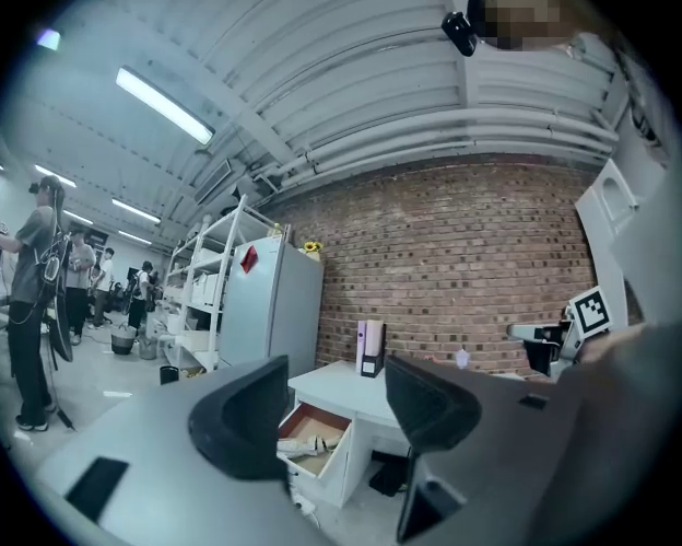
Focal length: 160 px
**How far from the camera would you say the spot at (247, 314) is?
A. 93.8 cm
B. 141.0 cm**
A. 93.8 cm

**Guess how far the spot at (207, 143) is from the lens.
A. 123.6 cm
B. 63.2 cm**
A. 123.6 cm

**Estimate the distance that separates the spot at (408, 137) and the spot at (333, 308).
A. 163.9 cm
B. 347.2 cm
C. 735.6 cm
D. 77.4 cm**
A. 163.9 cm

**In this picture, how far from the camera is the spot at (223, 328)?
A. 202.1 cm
B. 103.6 cm**
B. 103.6 cm

**The spot at (186, 258) and the spot at (408, 137): which is further from the camera?
A. the spot at (408, 137)
B. the spot at (186, 258)**
B. the spot at (186, 258)

